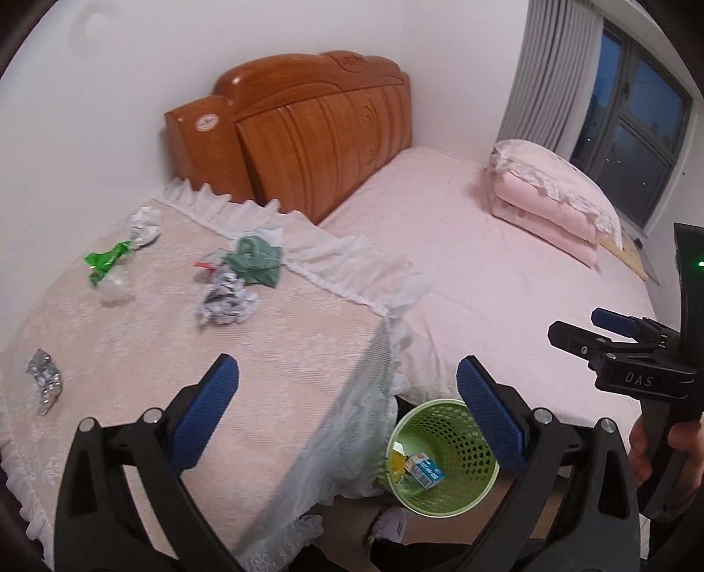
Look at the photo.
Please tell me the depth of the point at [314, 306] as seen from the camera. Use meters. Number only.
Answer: 0.324
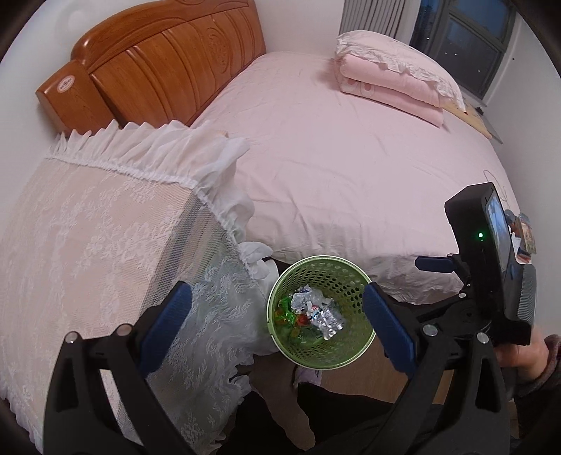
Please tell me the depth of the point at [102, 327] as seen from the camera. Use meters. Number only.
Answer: 0.155
